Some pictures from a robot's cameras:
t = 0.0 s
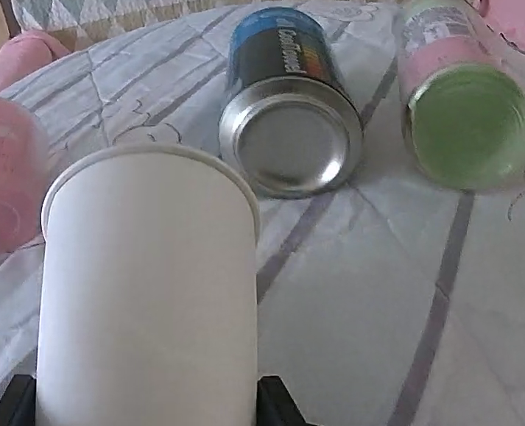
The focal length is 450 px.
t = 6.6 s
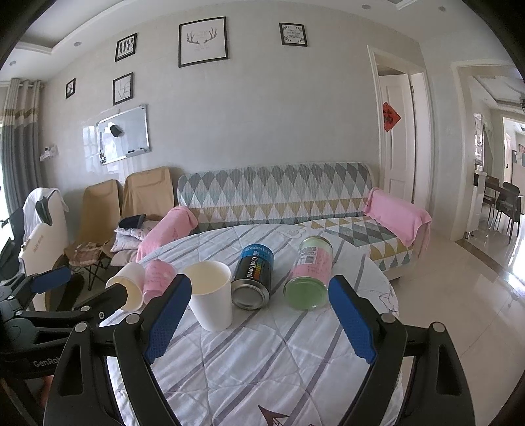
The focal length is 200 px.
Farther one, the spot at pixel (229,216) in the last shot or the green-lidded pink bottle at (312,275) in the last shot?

spot at pixel (229,216) in the last shot

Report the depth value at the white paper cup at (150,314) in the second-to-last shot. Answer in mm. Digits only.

92

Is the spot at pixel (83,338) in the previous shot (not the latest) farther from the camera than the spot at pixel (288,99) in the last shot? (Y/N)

N

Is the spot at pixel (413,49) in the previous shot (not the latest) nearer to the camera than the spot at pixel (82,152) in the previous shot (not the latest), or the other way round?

spot at pixel (413,49) in the previous shot (not the latest)

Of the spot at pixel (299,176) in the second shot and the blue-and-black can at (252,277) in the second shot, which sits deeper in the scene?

spot at pixel (299,176) in the second shot

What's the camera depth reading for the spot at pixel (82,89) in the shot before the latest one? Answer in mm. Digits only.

342

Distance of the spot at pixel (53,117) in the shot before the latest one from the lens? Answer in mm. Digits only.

310

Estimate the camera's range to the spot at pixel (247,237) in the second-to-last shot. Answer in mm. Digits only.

124

